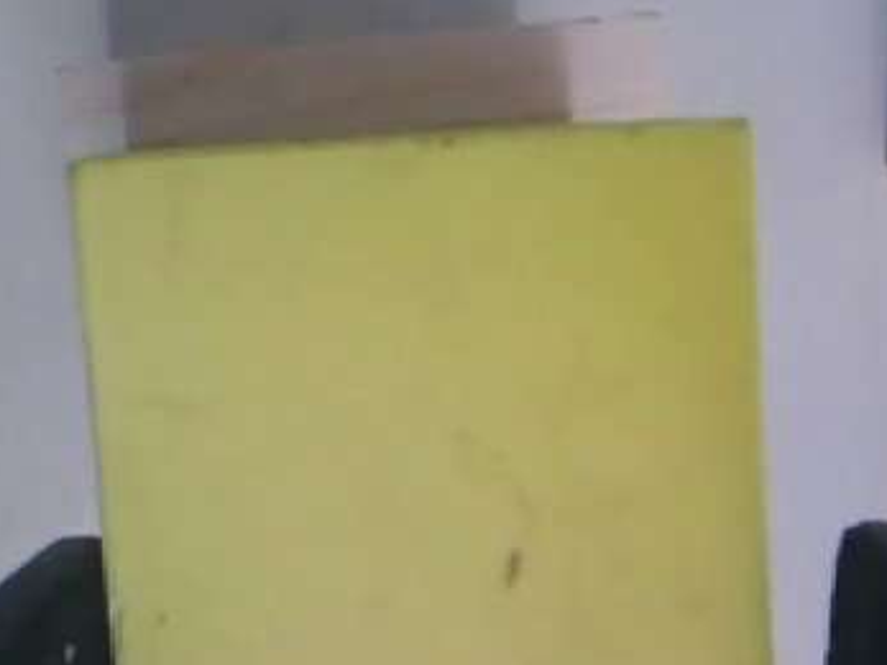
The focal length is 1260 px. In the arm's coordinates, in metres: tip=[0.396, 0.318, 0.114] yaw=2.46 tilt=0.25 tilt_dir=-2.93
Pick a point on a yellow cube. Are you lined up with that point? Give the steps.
Yellow cube: pixel (433, 489)
Where the gripper would land: (482, 625)
Gap right in the picture ~ -0.006 m
Gap up in the picture ~ 0.016 m
Picture right, in the arm's axes = (cos(yaw), sin(yaw)) = (cos(2.46), sin(2.46)) = (-0.777, 0.630)
Picture up, in the arm's axes = (-sin(yaw), cos(yaw)) = (-0.630, -0.777)
Move = gap right * picture right + gap up * picture up = -0.006 * (-0.777, 0.630) + 0.016 * (-0.630, -0.777) = (-0.005, -0.016) m
Target = tip + move = (0.396, 0.318) + (-0.005, -0.016) = (0.391, 0.302) m
Length of the move = sqrt((-0.005)**2 + (-0.016)**2) = 0.017 m
Lined up (within 0.02 m)? 0.017 < 0.02, so yes
